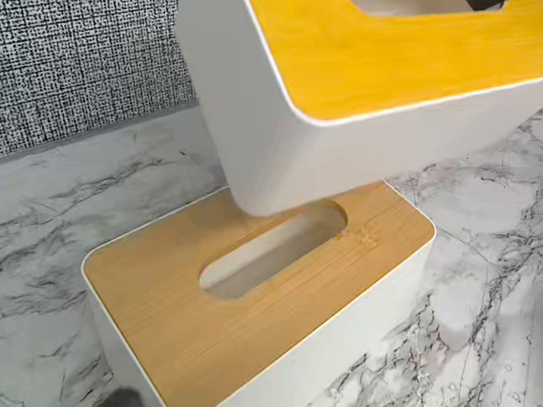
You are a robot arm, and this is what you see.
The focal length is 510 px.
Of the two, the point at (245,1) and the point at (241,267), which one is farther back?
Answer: the point at (241,267)
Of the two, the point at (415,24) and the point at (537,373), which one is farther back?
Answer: the point at (537,373)
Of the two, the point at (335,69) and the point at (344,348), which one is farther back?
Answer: the point at (344,348)
